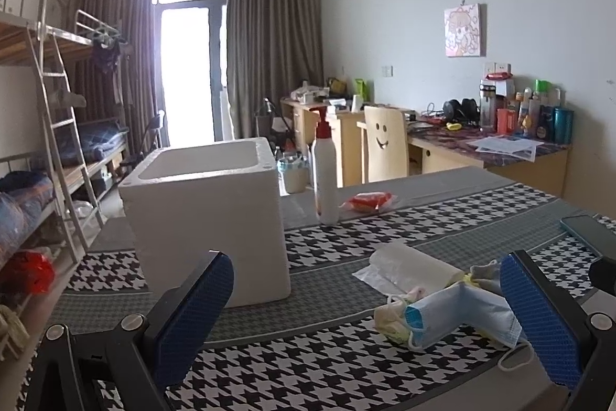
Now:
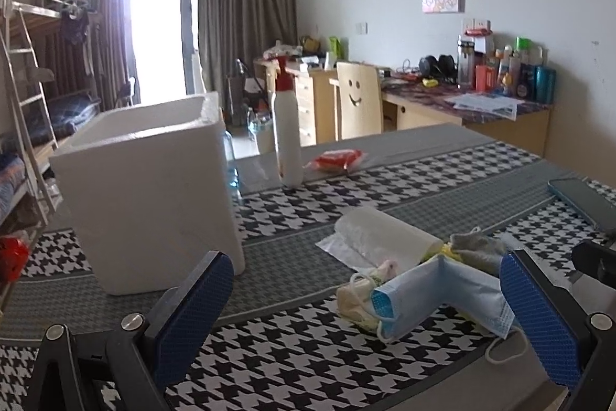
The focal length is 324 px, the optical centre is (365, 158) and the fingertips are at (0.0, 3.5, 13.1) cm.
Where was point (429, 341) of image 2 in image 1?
[451, 353]
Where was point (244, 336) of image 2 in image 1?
[291, 348]
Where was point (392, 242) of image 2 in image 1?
[420, 273]
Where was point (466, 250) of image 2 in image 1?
[484, 279]
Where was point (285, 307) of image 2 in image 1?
[328, 325]
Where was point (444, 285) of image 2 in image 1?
[464, 306]
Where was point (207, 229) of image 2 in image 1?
[260, 260]
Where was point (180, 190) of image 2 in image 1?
[239, 224]
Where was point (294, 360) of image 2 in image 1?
[335, 368]
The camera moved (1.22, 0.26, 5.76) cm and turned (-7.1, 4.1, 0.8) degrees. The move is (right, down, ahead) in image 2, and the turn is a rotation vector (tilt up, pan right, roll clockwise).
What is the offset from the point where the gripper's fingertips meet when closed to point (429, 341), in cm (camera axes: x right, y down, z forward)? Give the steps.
In image 1: (451, 353)
Lens distortion: too large to triangulate
Depth ≈ 23.1 cm
Right of the camera ≈ 5.2 cm
Down from the camera ≈ 14.9 cm
Offset = (right, down, depth) - fingertips = (5.2, 14.9, 23.1) - (0.0, 3.5, 13.1) = (5.2, 11.4, 10.0) cm
Is that point where the fingertips would close? no
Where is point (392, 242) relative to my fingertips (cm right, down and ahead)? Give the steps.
In image 1: (420, 273)
Lens distortion: too large to triangulate
Depth ≈ 32.6 cm
Right of the camera ≈ 2.8 cm
Down from the camera ≈ 8.7 cm
Offset = (right, down, depth) - fingertips = (2.8, 8.7, 32.6) - (0.0, 3.5, 13.1) = (2.8, 5.2, 19.5) cm
Is that point where the fingertips would close? no
